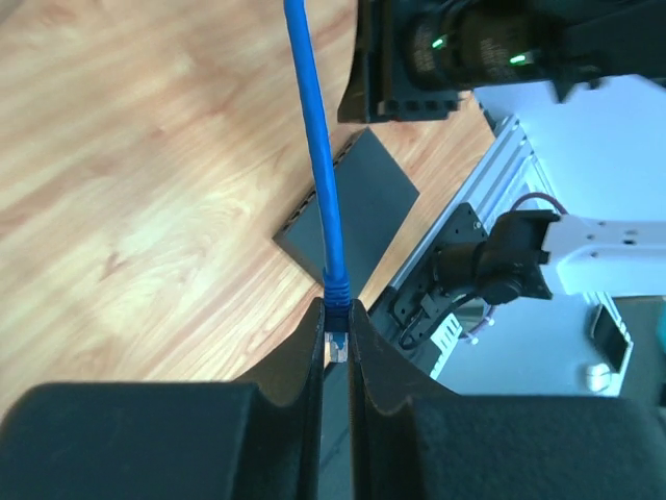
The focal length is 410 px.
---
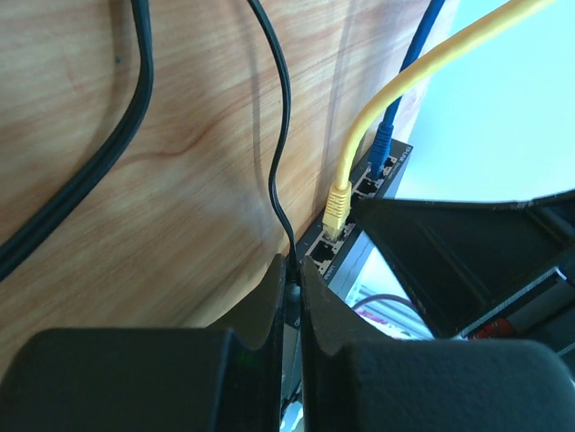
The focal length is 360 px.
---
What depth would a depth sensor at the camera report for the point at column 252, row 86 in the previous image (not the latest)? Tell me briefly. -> Depth: 37.9 centimetres.
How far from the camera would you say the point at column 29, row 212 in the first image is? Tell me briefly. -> 27.2 centimetres or so.
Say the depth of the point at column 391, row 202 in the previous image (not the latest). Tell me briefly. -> Somewhere near 44.2 centimetres.
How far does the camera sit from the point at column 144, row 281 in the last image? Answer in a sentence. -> It's roughly 8.2 centimetres from the lens.
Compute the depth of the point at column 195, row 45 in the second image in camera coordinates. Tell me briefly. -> 6.5 centimetres from the camera.
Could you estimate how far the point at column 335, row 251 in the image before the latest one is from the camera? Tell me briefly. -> About 12.8 centimetres from the camera.
